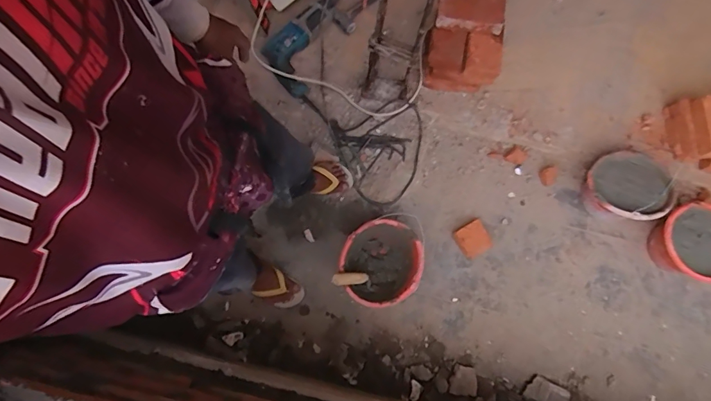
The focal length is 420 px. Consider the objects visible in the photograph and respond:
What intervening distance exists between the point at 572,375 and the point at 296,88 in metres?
1.302

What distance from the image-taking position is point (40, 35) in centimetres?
21.0

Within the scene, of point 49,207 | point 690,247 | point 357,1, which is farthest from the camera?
point 357,1

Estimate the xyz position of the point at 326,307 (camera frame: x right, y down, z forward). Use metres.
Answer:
(-0.092, 0.346, 1.375)

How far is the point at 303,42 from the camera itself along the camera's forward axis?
4.800 feet

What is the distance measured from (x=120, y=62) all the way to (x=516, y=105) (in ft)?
4.808

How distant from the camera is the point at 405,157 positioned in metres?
1.507

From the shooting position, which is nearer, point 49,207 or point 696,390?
point 49,207

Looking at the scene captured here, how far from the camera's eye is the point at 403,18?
1.676 m

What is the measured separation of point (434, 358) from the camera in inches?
52.87

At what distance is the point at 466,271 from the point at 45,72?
1.365 meters

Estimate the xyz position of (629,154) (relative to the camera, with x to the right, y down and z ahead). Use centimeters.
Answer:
(90.5, -15.1, 140.2)

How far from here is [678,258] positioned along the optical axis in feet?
4.327

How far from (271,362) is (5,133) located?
1.233 metres

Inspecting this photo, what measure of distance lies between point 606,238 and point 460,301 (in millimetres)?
588

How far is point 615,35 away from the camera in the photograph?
1.661m

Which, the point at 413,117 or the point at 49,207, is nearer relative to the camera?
the point at 49,207

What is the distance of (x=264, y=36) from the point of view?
5.036ft

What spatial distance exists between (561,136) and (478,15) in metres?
0.560

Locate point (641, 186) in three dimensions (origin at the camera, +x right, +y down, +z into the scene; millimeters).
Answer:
(895, -43, 1330)

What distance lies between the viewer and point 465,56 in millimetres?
1304

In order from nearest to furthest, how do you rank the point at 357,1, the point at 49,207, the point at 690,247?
the point at 49,207 < the point at 690,247 < the point at 357,1

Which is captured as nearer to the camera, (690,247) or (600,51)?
(690,247)
